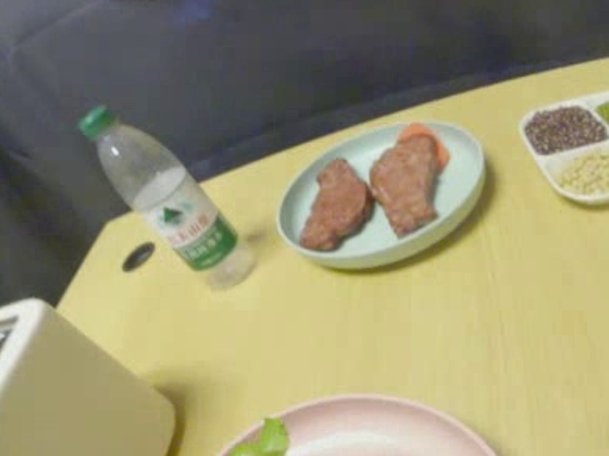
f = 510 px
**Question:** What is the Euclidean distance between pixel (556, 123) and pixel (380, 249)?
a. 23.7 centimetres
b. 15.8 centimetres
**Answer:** a.

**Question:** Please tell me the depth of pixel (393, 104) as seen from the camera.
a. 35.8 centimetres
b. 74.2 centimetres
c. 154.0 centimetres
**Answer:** b.

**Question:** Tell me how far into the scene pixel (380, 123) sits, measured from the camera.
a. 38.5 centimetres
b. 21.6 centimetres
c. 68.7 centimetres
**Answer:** c.

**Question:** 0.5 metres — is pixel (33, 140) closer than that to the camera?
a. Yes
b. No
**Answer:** b.

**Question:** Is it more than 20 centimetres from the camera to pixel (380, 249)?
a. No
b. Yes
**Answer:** b.

